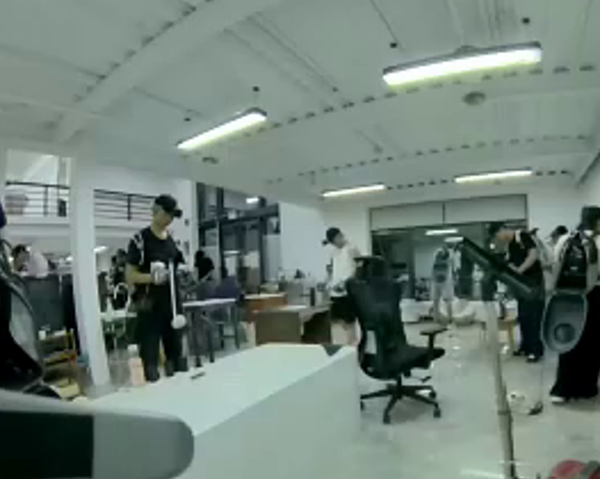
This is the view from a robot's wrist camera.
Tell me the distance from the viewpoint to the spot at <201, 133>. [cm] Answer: 372.4cm
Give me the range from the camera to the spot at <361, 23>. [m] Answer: 2.497m
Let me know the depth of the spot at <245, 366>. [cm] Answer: 191.4cm
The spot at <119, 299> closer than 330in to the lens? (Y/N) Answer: Y
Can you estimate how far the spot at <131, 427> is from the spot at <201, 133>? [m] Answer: 3.923m
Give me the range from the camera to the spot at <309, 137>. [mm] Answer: 4707mm
